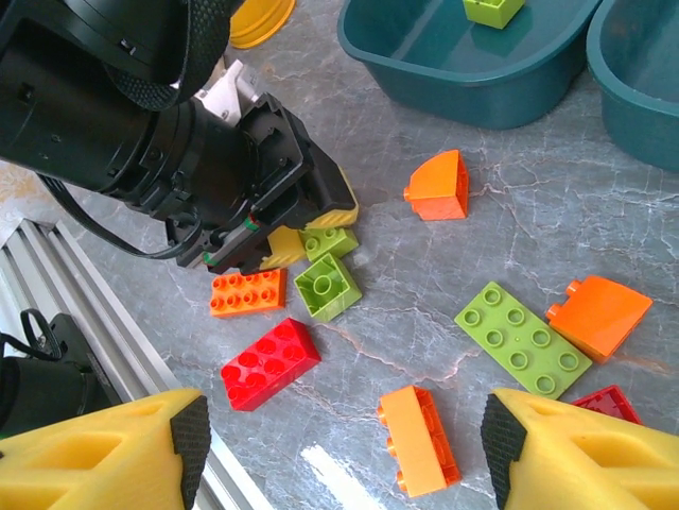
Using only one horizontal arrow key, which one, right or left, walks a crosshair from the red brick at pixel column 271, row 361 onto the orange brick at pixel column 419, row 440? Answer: right
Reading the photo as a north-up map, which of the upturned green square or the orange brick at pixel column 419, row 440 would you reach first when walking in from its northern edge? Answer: the upturned green square
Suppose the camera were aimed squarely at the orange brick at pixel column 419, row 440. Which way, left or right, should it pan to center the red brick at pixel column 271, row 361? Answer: left
